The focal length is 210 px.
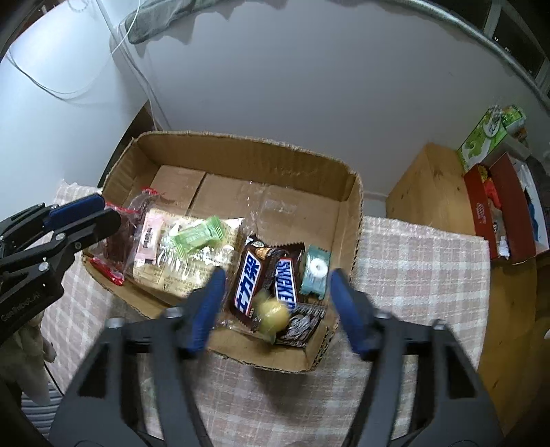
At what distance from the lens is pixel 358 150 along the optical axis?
685 millimetres

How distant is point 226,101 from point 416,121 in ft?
1.942

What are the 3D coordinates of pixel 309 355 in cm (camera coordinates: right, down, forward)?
(2.5, 10.4, 13.4)

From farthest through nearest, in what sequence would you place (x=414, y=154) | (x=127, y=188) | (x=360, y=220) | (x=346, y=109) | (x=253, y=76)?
1. (x=414, y=154)
2. (x=346, y=109)
3. (x=253, y=76)
4. (x=127, y=188)
5. (x=360, y=220)

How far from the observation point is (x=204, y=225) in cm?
18.2

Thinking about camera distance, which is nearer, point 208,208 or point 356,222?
point 356,222

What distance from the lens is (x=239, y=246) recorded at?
0.180 m

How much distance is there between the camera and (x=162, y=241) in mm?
174

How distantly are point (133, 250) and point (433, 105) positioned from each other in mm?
733

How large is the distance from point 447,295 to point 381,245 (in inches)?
4.27

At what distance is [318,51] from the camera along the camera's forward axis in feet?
1.252

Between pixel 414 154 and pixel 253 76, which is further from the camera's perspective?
pixel 414 154

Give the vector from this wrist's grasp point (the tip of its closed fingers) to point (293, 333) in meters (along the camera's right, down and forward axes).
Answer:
(0.013, 0.058, 0.025)

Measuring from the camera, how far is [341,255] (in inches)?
6.81

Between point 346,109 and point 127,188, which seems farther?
point 346,109

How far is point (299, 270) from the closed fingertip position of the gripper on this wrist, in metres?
0.055

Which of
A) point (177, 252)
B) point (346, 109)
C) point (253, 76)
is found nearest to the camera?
point (177, 252)

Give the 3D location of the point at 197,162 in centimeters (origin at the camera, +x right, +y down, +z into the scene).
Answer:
(-9.1, -6.4, 23.0)

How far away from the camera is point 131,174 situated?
0.705ft

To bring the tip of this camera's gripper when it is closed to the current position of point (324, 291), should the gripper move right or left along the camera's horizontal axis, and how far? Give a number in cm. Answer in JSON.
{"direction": "right", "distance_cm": 4.2}

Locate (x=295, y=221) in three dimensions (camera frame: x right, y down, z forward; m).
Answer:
(0.020, 0.004, 0.211)

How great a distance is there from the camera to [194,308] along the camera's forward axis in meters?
0.079

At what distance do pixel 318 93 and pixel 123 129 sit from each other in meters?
0.597

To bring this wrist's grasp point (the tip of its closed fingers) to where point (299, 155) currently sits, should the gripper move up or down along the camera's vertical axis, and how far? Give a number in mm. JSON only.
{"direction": "up", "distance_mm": 91}

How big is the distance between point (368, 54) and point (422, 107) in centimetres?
23.0

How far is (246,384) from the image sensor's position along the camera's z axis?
0.523 ft

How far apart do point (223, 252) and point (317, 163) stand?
0.366 ft
